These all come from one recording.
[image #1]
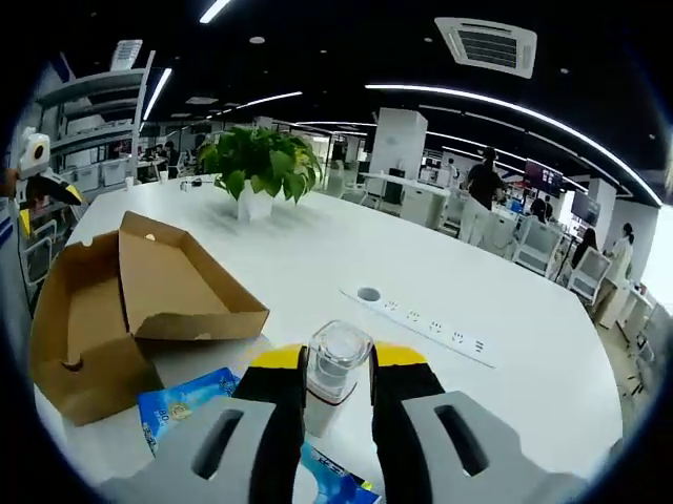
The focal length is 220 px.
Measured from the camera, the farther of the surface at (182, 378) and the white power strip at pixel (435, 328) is the white power strip at pixel (435, 328).
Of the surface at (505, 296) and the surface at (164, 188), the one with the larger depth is the surface at (164, 188).
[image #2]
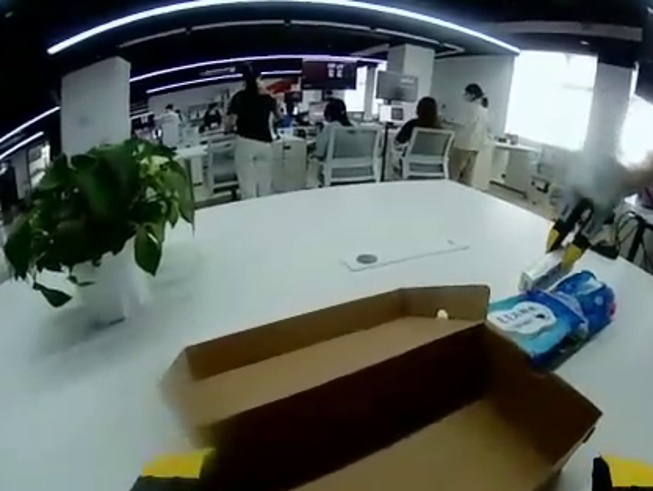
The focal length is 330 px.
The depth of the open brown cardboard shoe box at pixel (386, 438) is 27.2 cm.
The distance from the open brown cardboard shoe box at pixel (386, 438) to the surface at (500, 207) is 92.7 cm.
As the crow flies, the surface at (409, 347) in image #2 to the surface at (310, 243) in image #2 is 46.2 cm.
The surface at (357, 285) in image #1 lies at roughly 40.0 cm from the camera.
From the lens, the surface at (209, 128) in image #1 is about 498.5 cm away.
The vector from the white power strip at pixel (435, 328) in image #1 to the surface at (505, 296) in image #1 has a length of 27.7 cm.
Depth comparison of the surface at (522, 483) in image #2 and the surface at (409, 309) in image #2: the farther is the surface at (409, 309) in image #2.
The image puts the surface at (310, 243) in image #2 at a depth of 71.3 cm.
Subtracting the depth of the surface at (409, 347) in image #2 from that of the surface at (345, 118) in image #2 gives 249.1 cm.
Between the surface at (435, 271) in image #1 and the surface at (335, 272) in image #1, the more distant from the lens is the surface at (435, 271) in image #1.
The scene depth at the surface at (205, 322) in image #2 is 47.5 cm.
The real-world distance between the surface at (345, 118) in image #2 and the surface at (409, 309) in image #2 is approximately 262.7 cm.
